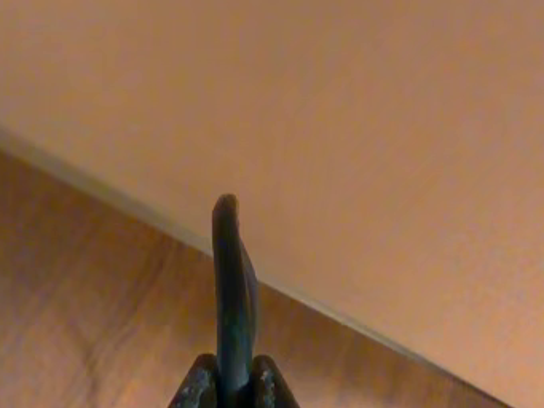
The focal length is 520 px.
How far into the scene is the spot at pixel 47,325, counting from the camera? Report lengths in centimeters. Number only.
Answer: 47.5
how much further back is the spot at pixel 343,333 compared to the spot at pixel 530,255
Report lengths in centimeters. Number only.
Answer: 20.6
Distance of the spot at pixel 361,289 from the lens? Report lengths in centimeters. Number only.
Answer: 44.5
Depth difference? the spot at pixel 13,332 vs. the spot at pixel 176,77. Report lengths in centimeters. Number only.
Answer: 14.3
